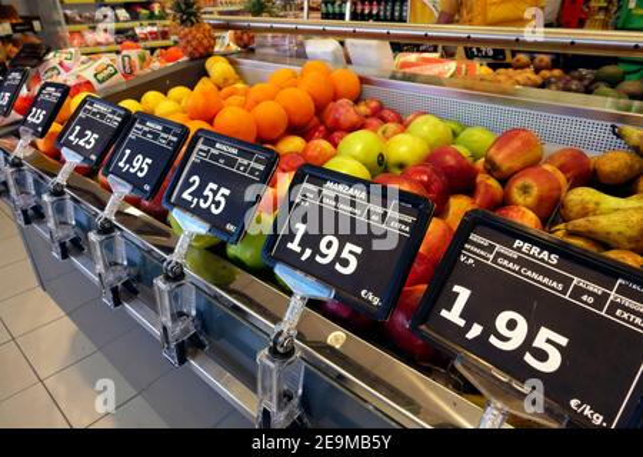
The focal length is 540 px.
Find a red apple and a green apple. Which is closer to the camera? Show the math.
Red apple: at (403, 326), depth: about 56.5 cm
Green apple: at (197, 239), depth: about 71.2 cm
Compare the depths: 56.5 < 71.2
Closer to the camera: red apple
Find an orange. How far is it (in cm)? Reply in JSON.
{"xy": [236, 123], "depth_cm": 86.3}
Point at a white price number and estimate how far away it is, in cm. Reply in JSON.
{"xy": [513, 333], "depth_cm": 43.8}
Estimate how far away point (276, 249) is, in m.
0.545
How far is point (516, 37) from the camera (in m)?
0.793
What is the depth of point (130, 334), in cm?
110.2
